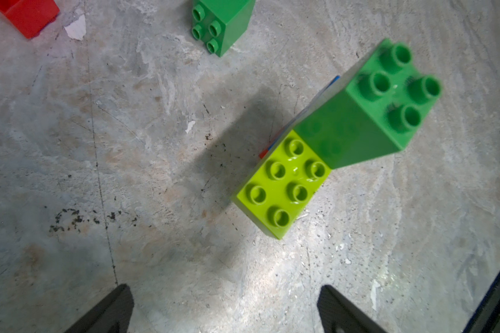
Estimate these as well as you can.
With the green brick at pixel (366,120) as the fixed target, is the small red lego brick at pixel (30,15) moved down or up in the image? down
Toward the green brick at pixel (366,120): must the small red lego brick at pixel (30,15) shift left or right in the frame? right
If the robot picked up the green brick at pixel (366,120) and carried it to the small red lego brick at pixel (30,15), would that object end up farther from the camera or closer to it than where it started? farther
